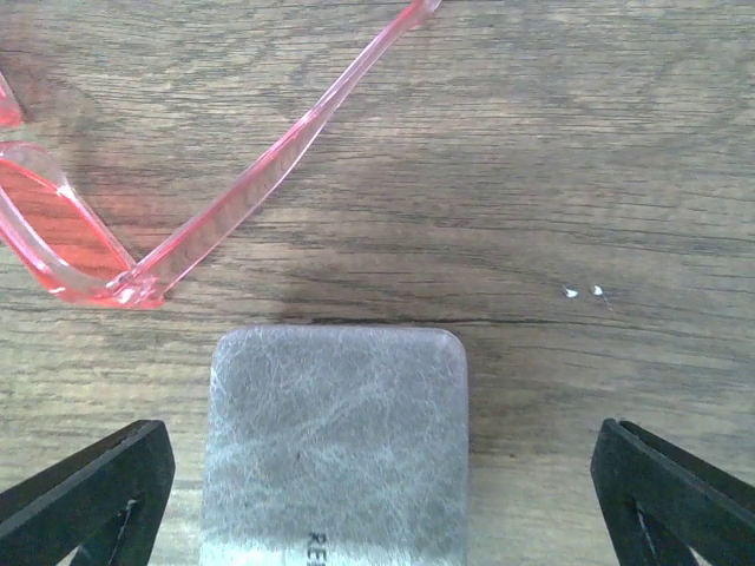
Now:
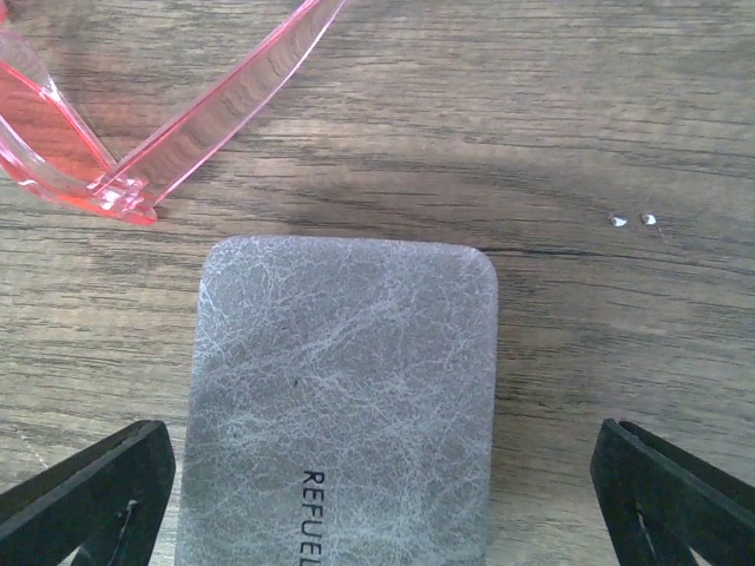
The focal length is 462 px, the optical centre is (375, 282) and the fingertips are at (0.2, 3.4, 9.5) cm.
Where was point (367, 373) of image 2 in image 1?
[359, 446]
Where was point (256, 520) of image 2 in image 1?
out of view
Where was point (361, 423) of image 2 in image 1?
[356, 489]
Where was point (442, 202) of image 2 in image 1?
[418, 279]
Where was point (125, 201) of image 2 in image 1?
[139, 294]
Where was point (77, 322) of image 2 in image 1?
[90, 396]
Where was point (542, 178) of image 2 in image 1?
[503, 257]
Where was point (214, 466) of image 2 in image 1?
[228, 532]
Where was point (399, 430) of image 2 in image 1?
[388, 494]
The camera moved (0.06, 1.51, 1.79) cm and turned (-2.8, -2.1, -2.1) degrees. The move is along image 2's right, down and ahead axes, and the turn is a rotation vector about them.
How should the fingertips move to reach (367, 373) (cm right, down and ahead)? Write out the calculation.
Same point in image 1: (359, 446)
Lens distortion: small
Without the rotation = (359, 446) rotated by (2.8, 2.1, 2.1) degrees = (371, 420)
Shift in y = 420 - 373 = 47 px
Pixels from centre = 420 - 282 = 138 px
Depth = (focal length * move down - pixels from centre * move ahead) / shift = (462 * 1.51 - 138 * 1.79) / 47 = (697.62 - 247.02) / 47 = 450.6 / 47 = 9.6 cm
Right of the camera = (x - centre x) * depth / focal length = (367 - 375) * 9.6 / 462 = -0.2 cm
Down from the camera = (y - centre y) * depth / focal length = (373 - 282) * 9.6 / 462 = 1.9 cm
From the fingertips = (right, down, depth) - fingertips = (-0.2, 1.9, 9.6) - (0.2, 3.4, 9.5) = (-0.4, -1.5, 0.1) cm
Between the fingers? maybe
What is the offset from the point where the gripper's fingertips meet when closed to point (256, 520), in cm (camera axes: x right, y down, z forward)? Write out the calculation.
Same point in image 1: out of view, so can't triangulate
Depth ≈ 9.2 cm
Right of the camera = (x - centre x) * depth / focal length = (256 - 375) * 9.2 / 462 = -2.4 cm
Down from the camera = (y - centre y) * depth / focal length = (520 - 282) * 9.2 / 462 = 4.7 cm
From the fingertips = (right, down, depth) - fingertips = (-2.4, 4.7, 9.2) - (0.2, 3.4, 9.5) = (-2.6, 1.3, -0.3) cm
Between the fingers? maybe
